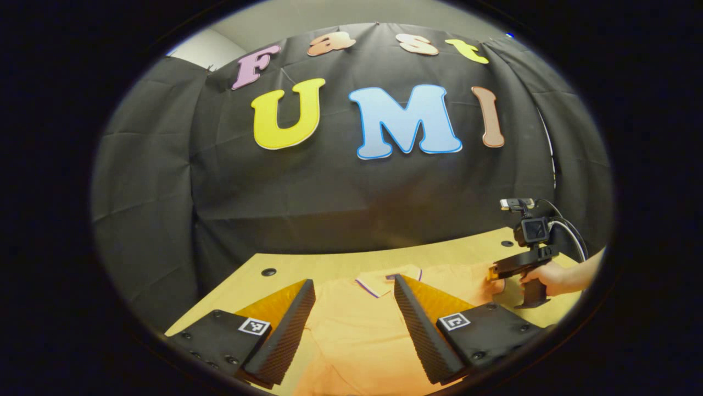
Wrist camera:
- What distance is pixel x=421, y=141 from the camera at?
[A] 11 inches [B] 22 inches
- [B]
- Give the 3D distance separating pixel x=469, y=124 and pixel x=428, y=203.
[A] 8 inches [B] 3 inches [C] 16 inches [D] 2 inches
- [C]
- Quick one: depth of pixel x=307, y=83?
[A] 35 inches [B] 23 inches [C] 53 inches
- [B]
